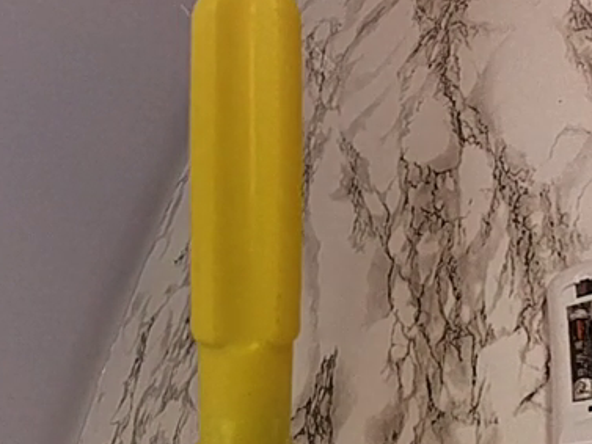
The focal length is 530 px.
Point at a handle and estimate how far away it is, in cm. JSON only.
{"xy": [245, 19], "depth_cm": 7.1}
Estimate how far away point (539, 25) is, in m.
0.325
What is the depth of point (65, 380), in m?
0.564
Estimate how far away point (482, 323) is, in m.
0.260
